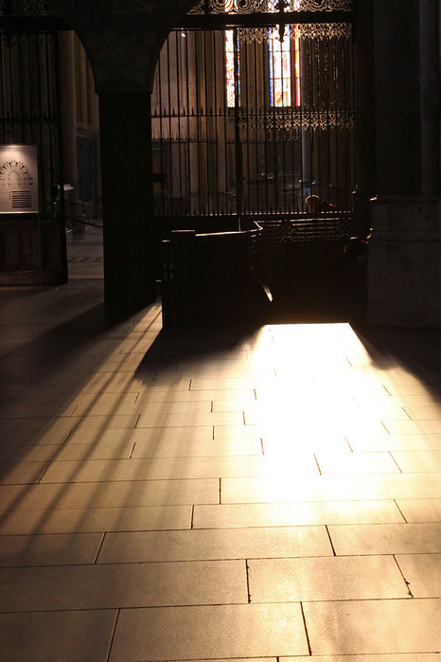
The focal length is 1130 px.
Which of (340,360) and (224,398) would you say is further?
(340,360)

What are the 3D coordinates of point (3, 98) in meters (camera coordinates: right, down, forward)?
(-2.86, -3.05, 14.86)

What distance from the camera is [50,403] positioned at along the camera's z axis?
687 cm

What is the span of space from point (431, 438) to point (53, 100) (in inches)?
426

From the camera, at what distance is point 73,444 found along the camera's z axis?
5.76 m

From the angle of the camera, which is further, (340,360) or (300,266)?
(300,266)

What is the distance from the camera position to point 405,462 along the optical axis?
5194mm

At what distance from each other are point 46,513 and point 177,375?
130 inches

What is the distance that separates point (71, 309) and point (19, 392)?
15.9 feet

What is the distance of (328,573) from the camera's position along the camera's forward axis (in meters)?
3.75

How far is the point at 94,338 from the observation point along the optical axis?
9.78 meters

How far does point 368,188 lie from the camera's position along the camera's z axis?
15.7 metres

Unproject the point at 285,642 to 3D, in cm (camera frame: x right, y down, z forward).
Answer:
(18, 88, 322)

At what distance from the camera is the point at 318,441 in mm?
5666

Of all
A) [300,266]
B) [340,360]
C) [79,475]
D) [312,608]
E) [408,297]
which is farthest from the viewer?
[300,266]

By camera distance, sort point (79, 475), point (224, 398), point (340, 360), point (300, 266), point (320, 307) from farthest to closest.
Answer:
point (300, 266), point (320, 307), point (340, 360), point (224, 398), point (79, 475)

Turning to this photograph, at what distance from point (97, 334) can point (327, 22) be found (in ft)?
22.1

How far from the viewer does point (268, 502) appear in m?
4.61

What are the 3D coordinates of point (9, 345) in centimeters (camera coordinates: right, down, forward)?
(-174, 12, 941)

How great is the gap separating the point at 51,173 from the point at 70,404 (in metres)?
8.44

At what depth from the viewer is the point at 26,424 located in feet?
20.6

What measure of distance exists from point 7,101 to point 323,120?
7146 mm
